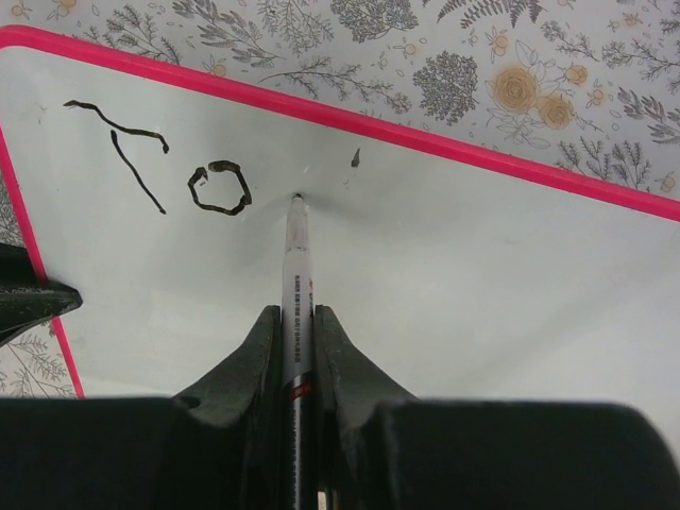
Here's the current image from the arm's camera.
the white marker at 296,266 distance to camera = 13.7 centimeters
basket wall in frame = N
